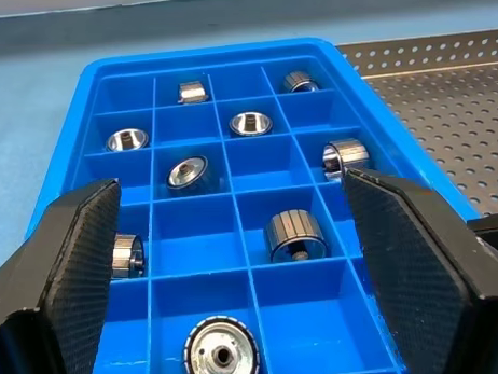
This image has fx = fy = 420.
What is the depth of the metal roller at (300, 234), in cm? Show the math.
Real span ≈ 3.2 cm
Edges: (265, 238), (321, 232)
Apparent span = √((321 − 265)² + (238 − 232)²) = 56 px
Depth = focal length × real span / apparent span = 420 × 3.2 / 56 = 24.0 cm
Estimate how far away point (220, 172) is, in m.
0.311
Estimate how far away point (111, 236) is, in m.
0.097
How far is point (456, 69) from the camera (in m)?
0.444
